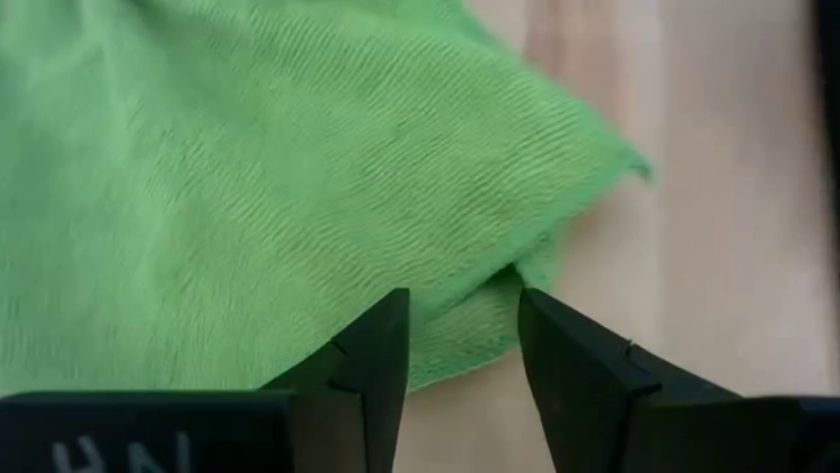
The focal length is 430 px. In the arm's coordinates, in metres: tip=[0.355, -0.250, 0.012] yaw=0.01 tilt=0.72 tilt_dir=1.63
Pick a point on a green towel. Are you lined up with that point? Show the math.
Green towel: pixel (281, 157)
Going straight down, the gripper lands at: (461, 321)
Error right in the picture ≈ -0.057 m
Error up in the picture ≈ 0.054 m
Picture right, in the arm's axes = (cos(yaw), sin(yaw)) = (cos(0.01), sin(0.01)) = (1.000, 0.010)
Picture up, in the arm's axes = (-sin(yaw), cos(yaw)) = (-0.010, 1.000)
Move = error right * picture right + error up * picture up = -0.057 * (1.000, 0.010) + 0.054 * (-0.010, 1.000) = (-0.058, 0.053) m
New position = tip + move = (0.355, -0.250) + (-0.058, 0.053) = (0.297, -0.197) m
Length of the move = sqrt((-0.058)^2 + 0.053^2) = 0.079 m
Lined up (within 0.02 m)? 0.079 >= 0.02, so no
